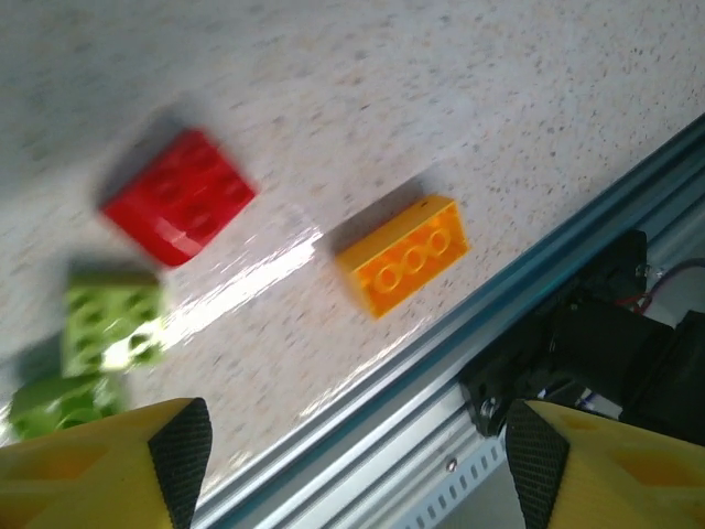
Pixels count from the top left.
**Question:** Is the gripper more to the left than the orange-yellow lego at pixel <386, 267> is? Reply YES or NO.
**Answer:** YES.

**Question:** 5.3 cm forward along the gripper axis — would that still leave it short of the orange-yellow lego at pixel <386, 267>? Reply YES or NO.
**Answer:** YES.

